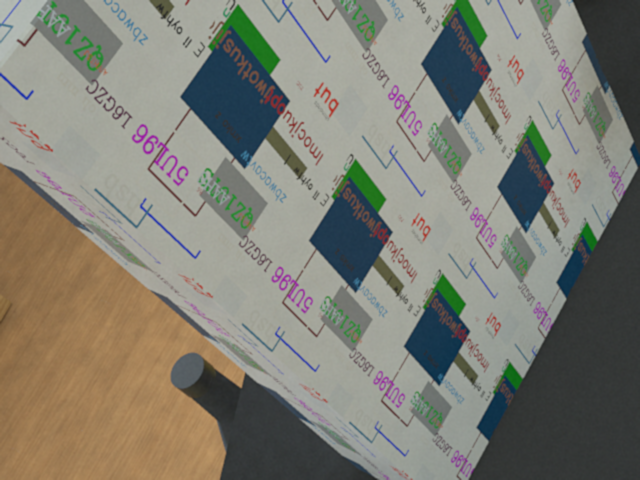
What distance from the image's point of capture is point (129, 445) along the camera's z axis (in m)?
2.135

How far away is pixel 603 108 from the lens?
0.485 metres

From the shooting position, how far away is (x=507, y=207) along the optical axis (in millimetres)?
447

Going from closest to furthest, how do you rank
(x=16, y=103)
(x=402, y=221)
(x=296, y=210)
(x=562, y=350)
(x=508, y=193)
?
(x=16, y=103) → (x=296, y=210) → (x=402, y=221) → (x=508, y=193) → (x=562, y=350)

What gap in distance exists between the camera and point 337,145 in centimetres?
36.0

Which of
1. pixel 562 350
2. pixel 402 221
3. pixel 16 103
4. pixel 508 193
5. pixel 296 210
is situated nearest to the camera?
pixel 16 103

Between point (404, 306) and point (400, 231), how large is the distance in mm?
32

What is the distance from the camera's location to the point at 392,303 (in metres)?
0.404

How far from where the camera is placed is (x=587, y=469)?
45.3 centimetres

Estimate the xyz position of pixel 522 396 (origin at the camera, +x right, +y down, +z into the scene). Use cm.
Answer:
(9.2, 7.1, 48.7)

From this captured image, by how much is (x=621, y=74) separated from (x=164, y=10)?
33.5cm

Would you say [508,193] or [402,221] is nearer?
[402,221]

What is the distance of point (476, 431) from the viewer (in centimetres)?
47.2

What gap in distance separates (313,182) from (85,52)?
0.331ft

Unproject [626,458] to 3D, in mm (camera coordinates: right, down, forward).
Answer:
(128, 92, 448)

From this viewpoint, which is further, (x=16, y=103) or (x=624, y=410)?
(x=624, y=410)

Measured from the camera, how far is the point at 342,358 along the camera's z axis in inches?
15.35

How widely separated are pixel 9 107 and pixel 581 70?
0.277 metres

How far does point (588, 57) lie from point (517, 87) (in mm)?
54

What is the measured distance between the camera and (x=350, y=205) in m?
0.373

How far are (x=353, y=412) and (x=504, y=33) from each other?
0.516 ft

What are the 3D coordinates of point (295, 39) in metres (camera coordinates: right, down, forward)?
(-0.008, -0.063, 0.334)

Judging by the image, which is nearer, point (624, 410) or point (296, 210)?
point (296, 210)
